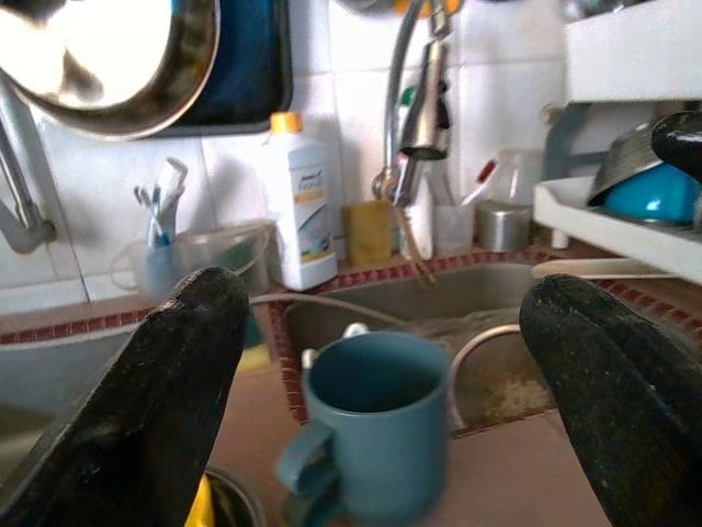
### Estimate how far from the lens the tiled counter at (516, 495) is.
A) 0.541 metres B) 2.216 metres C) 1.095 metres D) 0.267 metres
D)

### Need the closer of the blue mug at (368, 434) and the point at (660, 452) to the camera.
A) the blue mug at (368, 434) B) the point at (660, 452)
B)

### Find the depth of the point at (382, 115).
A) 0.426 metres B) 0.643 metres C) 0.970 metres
B)

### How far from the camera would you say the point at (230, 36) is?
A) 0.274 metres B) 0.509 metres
B)

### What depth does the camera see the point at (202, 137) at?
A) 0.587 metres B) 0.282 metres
A)

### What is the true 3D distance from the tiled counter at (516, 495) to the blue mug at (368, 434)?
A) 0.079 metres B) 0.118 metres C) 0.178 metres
B)

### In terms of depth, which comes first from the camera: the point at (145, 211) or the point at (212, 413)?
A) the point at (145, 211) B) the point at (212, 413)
B)

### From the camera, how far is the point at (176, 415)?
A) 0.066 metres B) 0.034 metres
A)

